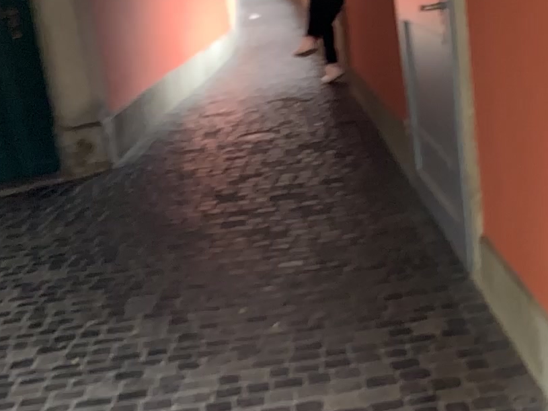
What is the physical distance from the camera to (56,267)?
5.04 meters

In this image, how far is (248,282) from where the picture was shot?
4444mm

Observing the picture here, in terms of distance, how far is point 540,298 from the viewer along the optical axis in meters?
2.89

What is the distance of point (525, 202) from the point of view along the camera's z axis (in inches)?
116

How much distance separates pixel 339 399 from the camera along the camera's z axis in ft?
10.9
